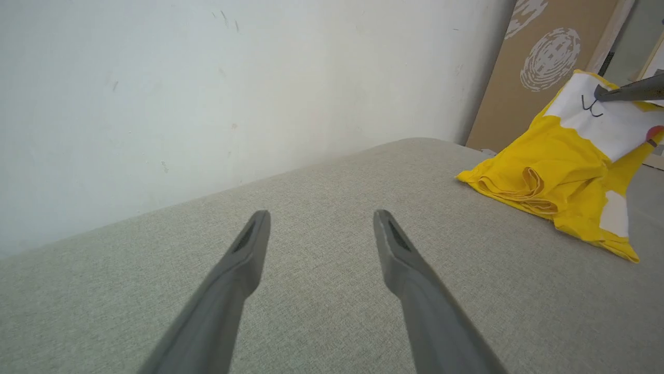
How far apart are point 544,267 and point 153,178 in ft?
1.717

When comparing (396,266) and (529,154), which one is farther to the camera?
(529,154)

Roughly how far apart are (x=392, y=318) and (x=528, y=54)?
0.963 meters

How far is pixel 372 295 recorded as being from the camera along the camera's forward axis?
19.5 centimetres

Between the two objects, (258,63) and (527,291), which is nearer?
(527,291)

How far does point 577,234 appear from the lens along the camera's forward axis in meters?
0.271

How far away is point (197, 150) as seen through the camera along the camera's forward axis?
0.434 meters

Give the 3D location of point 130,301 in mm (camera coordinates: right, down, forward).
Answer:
(-148, 90, 184)

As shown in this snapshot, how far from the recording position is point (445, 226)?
27.4 cm

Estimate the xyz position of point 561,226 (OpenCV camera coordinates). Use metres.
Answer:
(0.259, 0.053, 0.280)

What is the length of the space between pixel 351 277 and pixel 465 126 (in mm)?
1030

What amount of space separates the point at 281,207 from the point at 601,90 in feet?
1.421

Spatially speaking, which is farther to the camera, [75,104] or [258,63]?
[258,63]

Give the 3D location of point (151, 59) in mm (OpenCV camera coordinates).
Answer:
(-245, -164, 343)

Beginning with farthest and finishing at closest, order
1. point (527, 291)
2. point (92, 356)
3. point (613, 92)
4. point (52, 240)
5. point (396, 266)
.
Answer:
point (52, 240) → point (613, 92) → point (527, 291) → point (92, 356) → point (396, 266)

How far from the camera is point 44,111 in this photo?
0.296 metres

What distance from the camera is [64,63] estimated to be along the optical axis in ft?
0.953

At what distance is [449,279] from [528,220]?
6.44 inches

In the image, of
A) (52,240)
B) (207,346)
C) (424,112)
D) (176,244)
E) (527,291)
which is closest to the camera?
(207,346)

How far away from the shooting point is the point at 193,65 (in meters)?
0.378

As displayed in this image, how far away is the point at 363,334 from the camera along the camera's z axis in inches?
6.62

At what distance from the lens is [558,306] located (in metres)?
0.199

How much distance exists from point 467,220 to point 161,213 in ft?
1.145
